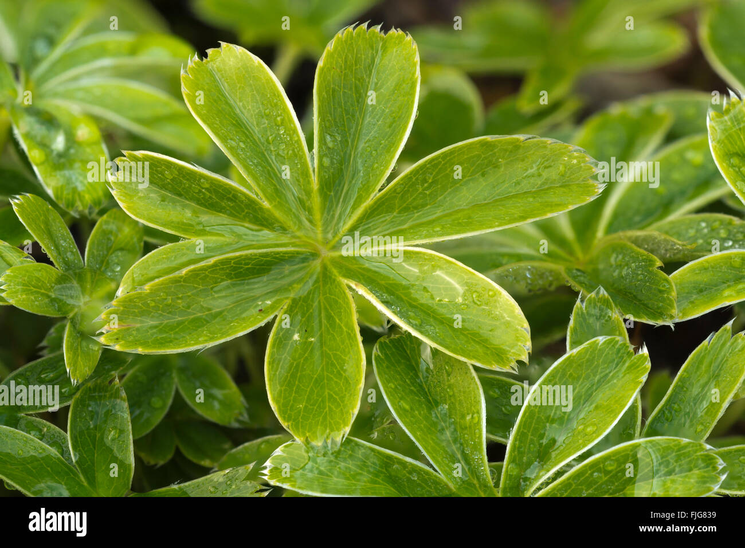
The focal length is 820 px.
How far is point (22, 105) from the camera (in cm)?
11.1
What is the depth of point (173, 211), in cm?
8.9
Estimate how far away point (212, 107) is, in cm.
9.0
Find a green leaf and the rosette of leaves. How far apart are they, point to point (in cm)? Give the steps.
Green leaf: at (479, 190), depth ≈ 8.9 cm
Rosette of leaves: at (323, 227), depth ≈ 9.3 cm
Gap in the image plane ≈ 1.7 cm
Depth gap = 9.3 - 8.9 = 0.4 cm
Distance = sqrt(gap in the image plane^2 + depth gap^2) = sqrt(1.7^2 + 0.4^2) = 1.7 cm
